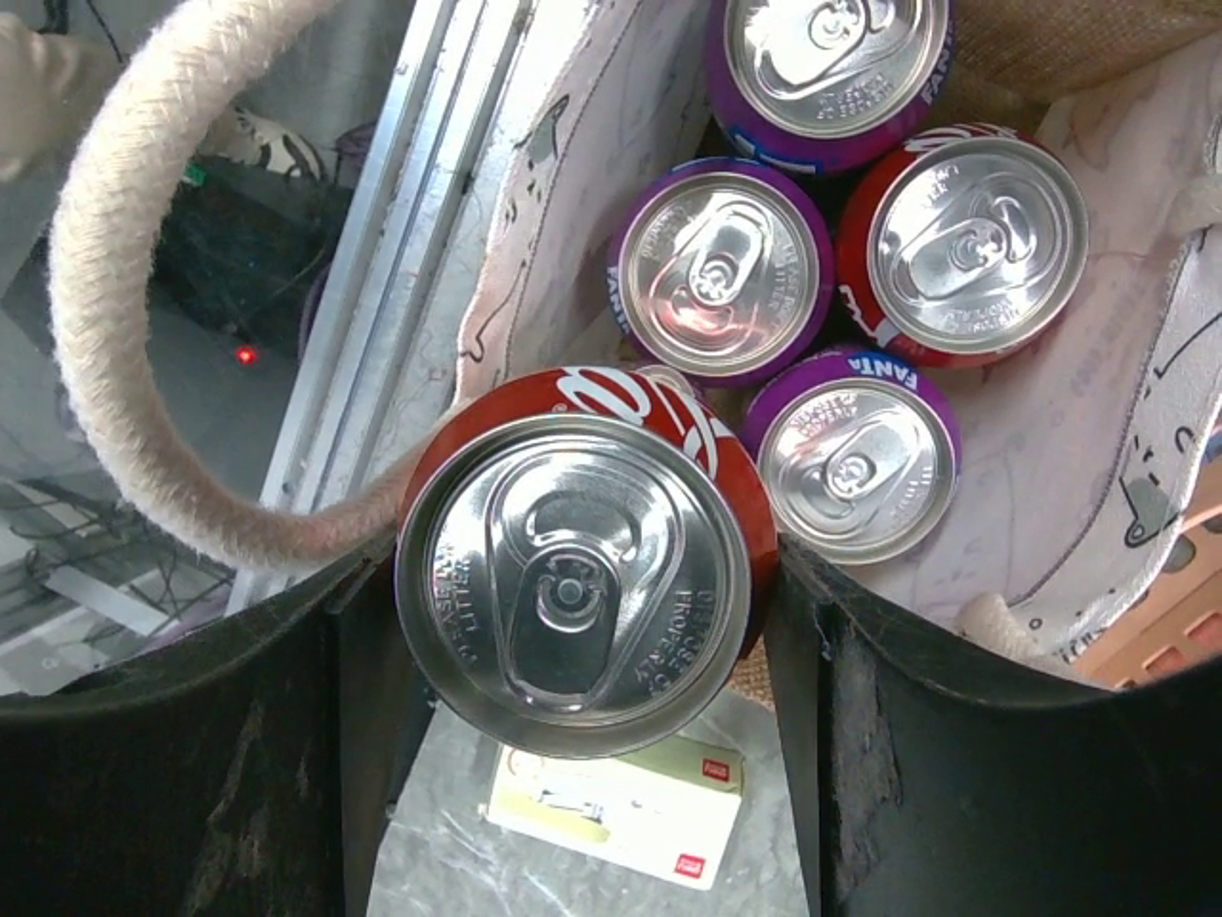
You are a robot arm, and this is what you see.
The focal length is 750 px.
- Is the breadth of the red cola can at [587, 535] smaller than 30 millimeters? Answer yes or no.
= no
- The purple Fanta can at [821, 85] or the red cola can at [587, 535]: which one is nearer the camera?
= red cola can
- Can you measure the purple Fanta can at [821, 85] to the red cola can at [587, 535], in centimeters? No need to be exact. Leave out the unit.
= 14
